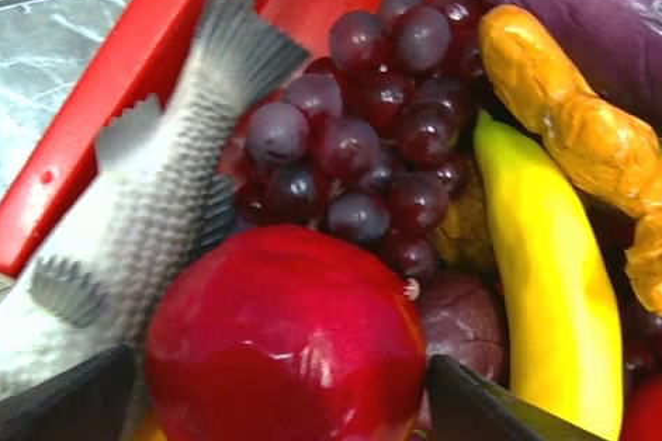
**Sweeping the gripper from the image's right edge toward its left edge, which object does it meet first, the yellow banana seen at <548, 281> or the dark red tomato seen at <274, 358>?**
the yellow banana

**Turning the picture a quarter turn counterclockwise, is the dark red tomato seen at <274, 358> then below or above the dark purple aubergine seen at <654, 28>?**
below

**Which answer, left or right, is the true side of the gripper where the grey scaly fish seen at <120, 253> sits in the camera view?**
left

**Which way should the grey scaly fish seen at <120, 253> slide to get farther from the centre of the photo, left or right?**
left

**If the gripper moves right in the camera's view, relative to the yellow banana seen at <548, 281> is it heading away from it or toward it?**
toward it

